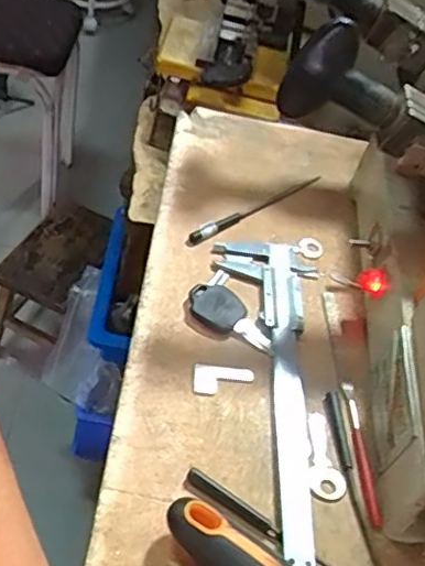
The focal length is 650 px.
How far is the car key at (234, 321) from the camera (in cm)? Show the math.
Edges: (188, 294), (270, 341)
Actual size ≈ 5.8 cm
Apparent size = √((270 - 188)² + (341 - 294)²) = 95 px
Distance from the camera = focal length · actual size / apparent size = 650 · 5.8 / 95 = 39.7 cm
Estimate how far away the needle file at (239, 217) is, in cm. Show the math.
Edges: (186, 241), (317, 176)
Actual size ≈ 10.6 cm
Apparent size = √((317 - 186)² + (241 - 176)²) = 146 px
Distance from the camera = focal length · actual size / apparent size = 650 · 10.6 / 146 = 47.2 cm
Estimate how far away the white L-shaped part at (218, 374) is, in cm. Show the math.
Edges: (192, 377), (254, 381)
Actual size ≈ 3.6 cm
Apparent size = √((254 - 192)² + (381 - 377)²) = 62 px
Distance from the camera = focal length · actual size / apparent size = 650 · 3.6 / 62 = 37.7 cm
